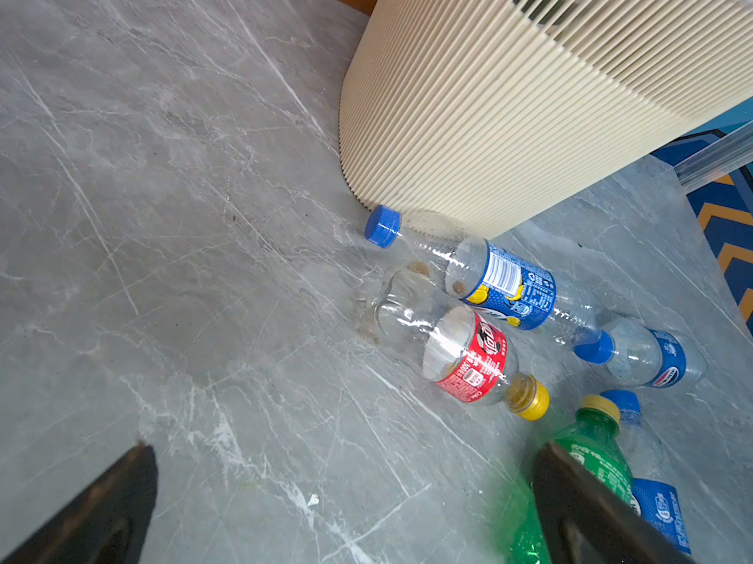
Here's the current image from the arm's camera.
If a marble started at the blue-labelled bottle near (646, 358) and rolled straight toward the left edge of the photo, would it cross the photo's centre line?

yes

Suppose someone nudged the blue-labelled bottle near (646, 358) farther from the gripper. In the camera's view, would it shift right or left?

right

